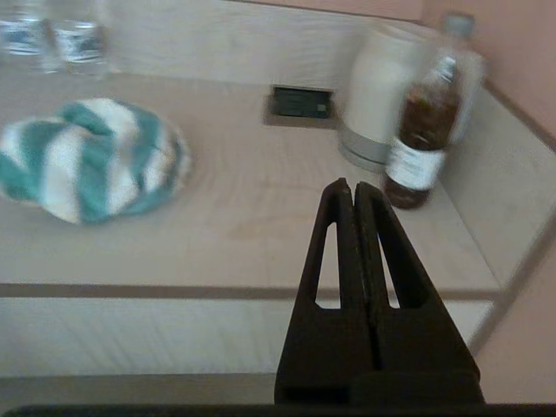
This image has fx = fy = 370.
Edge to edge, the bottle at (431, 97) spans 56mm.
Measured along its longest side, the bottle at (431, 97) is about 194mm.
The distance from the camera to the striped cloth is 373mm.
